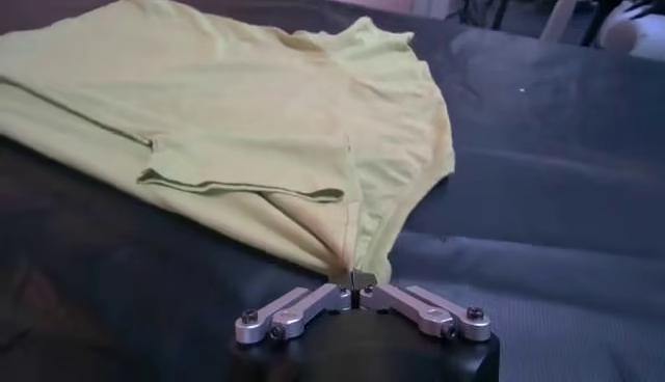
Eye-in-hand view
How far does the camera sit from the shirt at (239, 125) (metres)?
0.353 m
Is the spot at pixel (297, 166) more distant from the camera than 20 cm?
Yes
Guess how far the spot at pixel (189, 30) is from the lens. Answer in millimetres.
459 mm
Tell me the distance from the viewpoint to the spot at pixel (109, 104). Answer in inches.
14.3 in
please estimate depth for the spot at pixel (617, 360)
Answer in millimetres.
239 mm
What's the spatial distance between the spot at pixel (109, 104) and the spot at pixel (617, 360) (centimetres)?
50.5 cm
